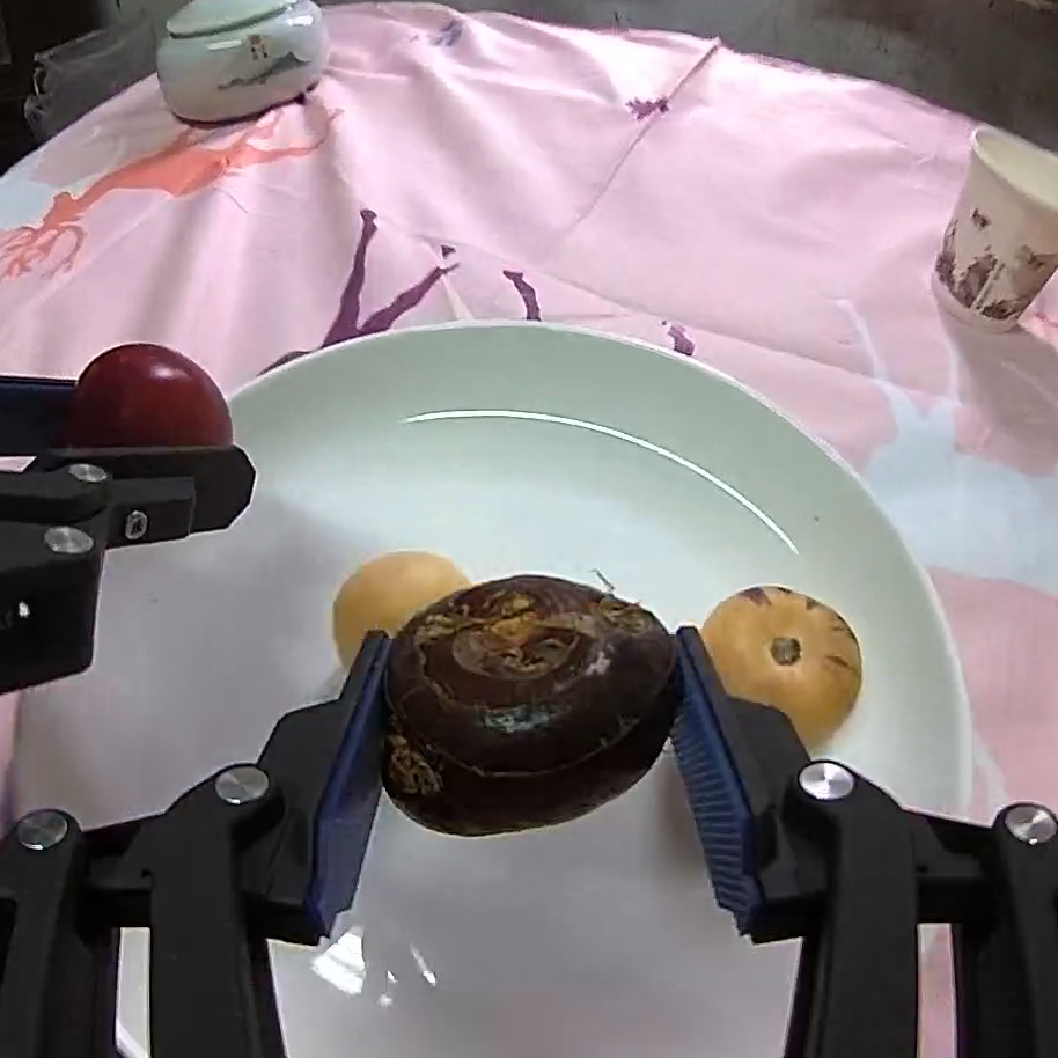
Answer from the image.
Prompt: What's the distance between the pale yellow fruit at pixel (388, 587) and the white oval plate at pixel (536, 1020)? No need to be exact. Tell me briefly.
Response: Roughly 12 cm.

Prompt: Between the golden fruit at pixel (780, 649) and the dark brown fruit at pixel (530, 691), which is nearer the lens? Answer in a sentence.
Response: The closer one is the dark brown fruit.

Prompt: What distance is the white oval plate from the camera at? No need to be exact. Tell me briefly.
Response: About 13 cm from the camera.

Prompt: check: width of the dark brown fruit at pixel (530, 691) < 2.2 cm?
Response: no

